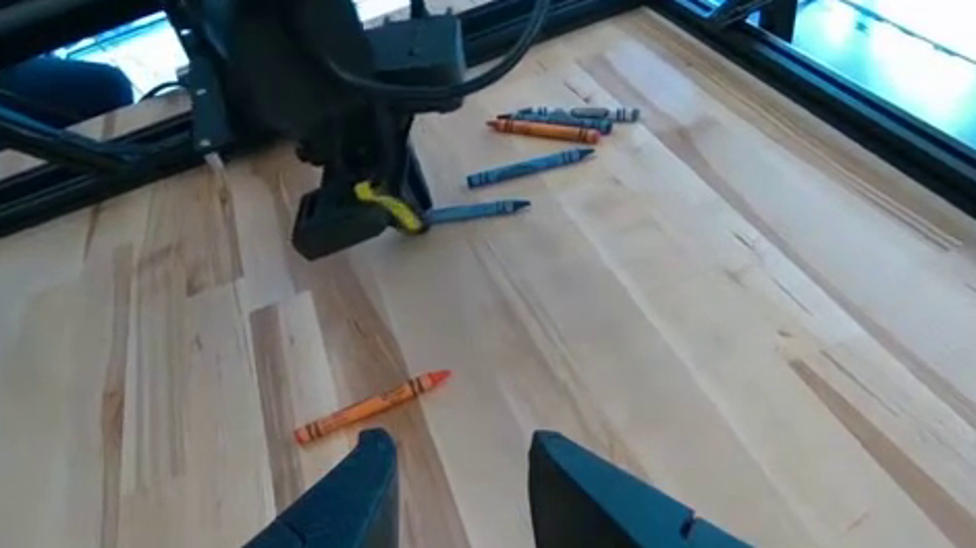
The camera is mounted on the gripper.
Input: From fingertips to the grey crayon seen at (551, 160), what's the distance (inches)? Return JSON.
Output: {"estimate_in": 16.1}
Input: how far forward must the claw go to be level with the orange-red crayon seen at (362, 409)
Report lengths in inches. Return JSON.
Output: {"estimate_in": 9.4}
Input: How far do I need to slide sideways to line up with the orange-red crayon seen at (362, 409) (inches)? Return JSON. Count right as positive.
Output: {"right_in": -1.5}
